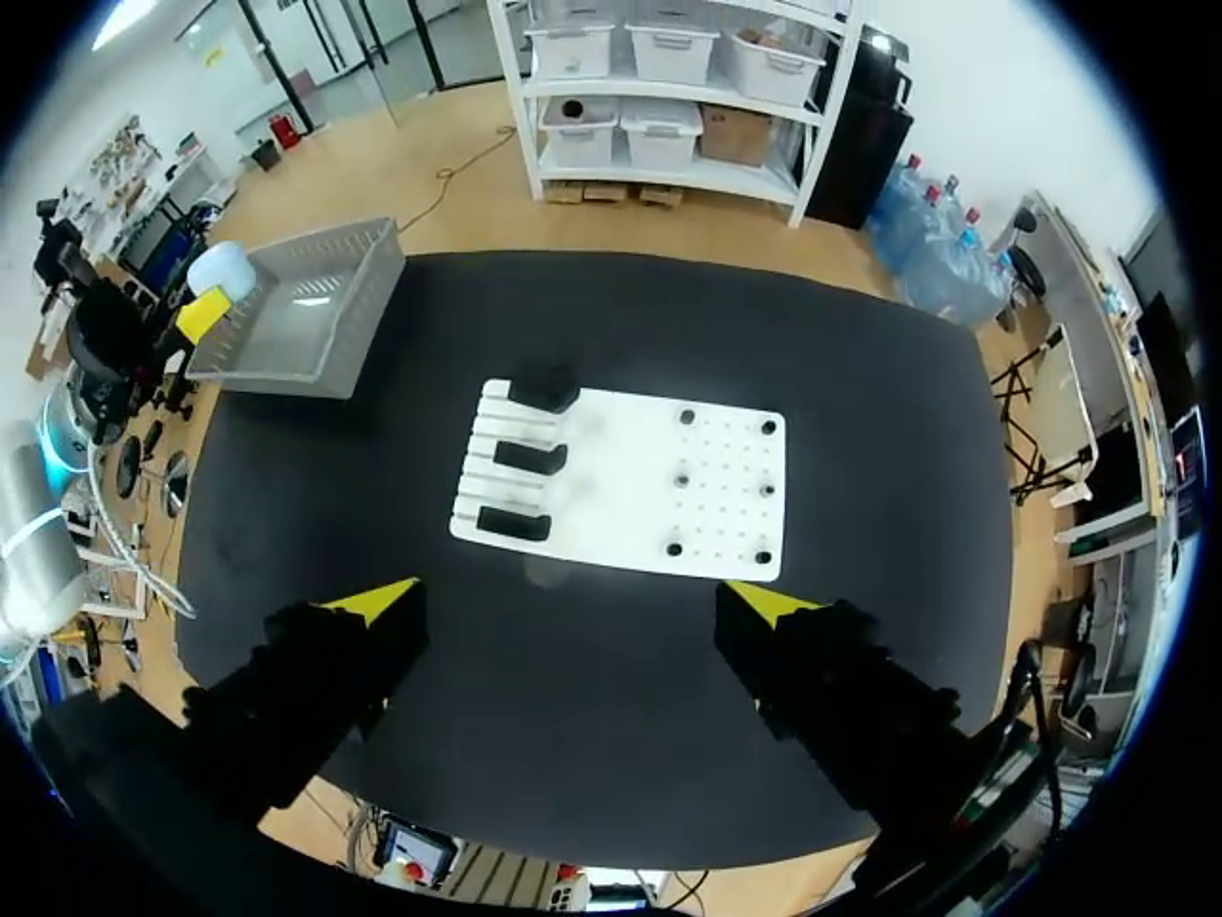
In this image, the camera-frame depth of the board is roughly 34 cm.
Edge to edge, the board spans 16 cm.
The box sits 47 cm from the camera.
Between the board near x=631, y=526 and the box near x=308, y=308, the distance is 55 cm.
